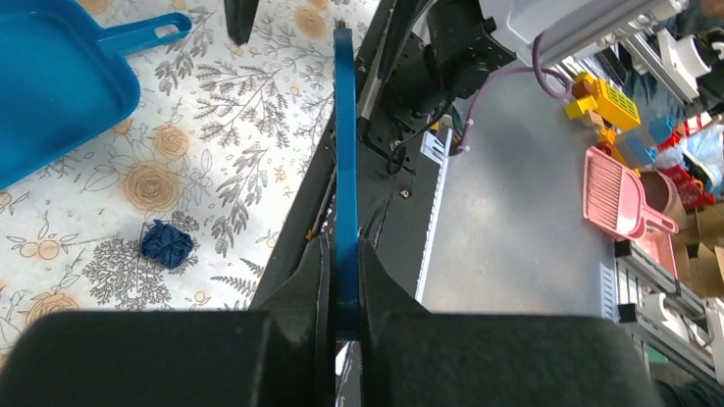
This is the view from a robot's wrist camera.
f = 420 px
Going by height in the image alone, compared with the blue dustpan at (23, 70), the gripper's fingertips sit lower.
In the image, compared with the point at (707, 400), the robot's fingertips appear higher.
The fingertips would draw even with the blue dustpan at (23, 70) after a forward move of 6.8 in.
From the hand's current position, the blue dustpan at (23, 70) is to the left.
